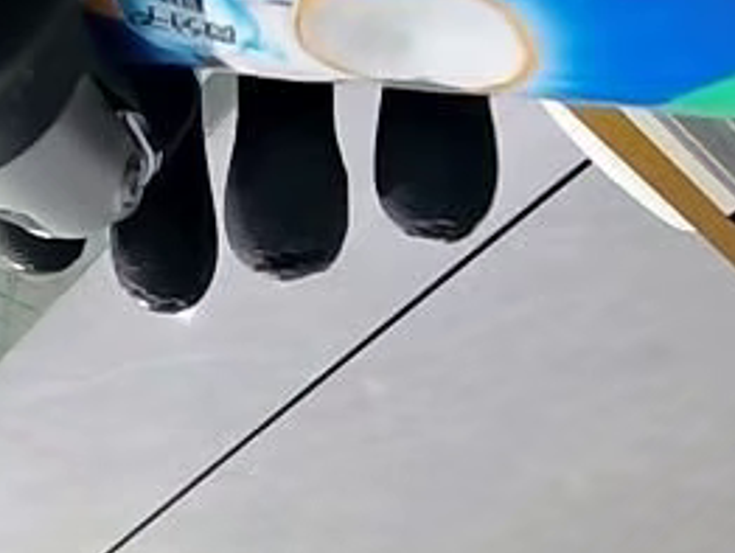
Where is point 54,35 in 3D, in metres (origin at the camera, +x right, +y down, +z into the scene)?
(-0.029, -0.022, 0.076)

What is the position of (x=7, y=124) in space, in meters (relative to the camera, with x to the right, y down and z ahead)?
(-0.035, -0.015, 0.081)

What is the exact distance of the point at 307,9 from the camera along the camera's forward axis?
0.083 meters

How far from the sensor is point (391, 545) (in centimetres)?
78.6

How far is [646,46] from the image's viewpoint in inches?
3.16

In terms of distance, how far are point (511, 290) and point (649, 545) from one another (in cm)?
33.7

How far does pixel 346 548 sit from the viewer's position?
0.780 metres

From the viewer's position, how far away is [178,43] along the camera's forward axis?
0.301ft

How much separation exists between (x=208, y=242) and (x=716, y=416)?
2.203 ft

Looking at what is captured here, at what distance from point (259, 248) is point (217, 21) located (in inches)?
2.12

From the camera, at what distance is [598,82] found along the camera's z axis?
0.281 feet

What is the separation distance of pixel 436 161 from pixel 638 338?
57.2 cm

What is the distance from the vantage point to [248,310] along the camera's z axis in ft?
1.964

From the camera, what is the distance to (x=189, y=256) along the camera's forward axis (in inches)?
5.50

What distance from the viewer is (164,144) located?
121 millimetres

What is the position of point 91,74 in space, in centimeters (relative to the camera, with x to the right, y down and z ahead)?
(-3.0, -2.2, 9.1)
